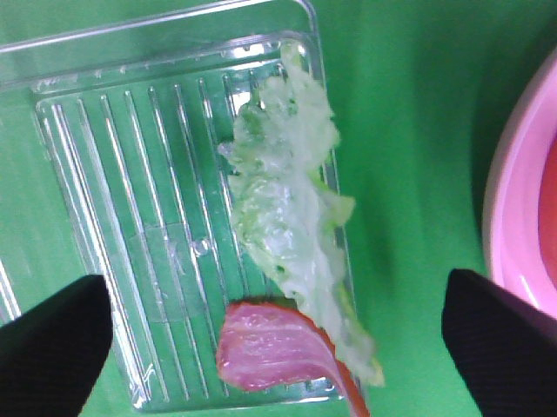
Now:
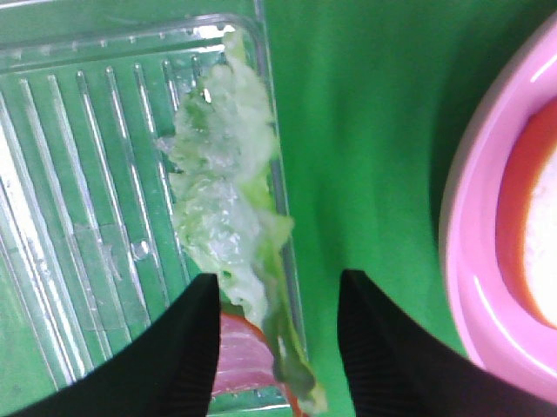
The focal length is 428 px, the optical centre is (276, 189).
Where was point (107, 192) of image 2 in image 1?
[173, 194]
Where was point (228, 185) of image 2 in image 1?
[281, 185]
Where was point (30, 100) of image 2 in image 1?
[108, 113]
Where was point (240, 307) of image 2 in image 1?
[293, 300]
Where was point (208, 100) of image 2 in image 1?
[263, 108]
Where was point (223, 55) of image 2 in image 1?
[276, 68]
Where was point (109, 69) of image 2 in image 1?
[176, 85]
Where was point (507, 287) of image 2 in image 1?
[552, 280]
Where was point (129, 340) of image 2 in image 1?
[190, 331]
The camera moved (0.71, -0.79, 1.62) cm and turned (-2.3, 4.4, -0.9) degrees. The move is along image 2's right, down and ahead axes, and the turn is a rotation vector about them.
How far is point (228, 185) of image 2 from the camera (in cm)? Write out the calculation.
Same point in image 1: (281, 185)
Lens distortion: small
Corrected for the turn = (281, 185) rotated by (2.3, -4.4, 0.9) degrees = (248, 168)
Shift in x = 248 - 228 = 20 px
Pixels from centre = 248 - 276 = -28 px
Depth = (focal length × move right - pixels from centre × move ahead) / shift = (428 × 0.71 - (-28) × 1.62) / 20 = (303.88 - (-45.36)) / 20 = 349.24 / 20 = 17.5 cm
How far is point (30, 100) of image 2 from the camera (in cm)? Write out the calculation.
Same point in image 1: (108, 113)
Lens distortion: small
Corrected for the turn = (108, 113) rotated by (2.3, -4.4, 0.9) degrees = (69, 89)
Shift in x = 69 - 30 = 39 px
Pixels from centre = 69 - 276 = -207 px
Depth = (focal length × move right - pixels from centre × move ahead) / shift = (428 × 0.71 - (-207) × 1.62) / 39 = (303.88 - (-335.34)) / 39 = 639.22 / 39 = 16.4 cm
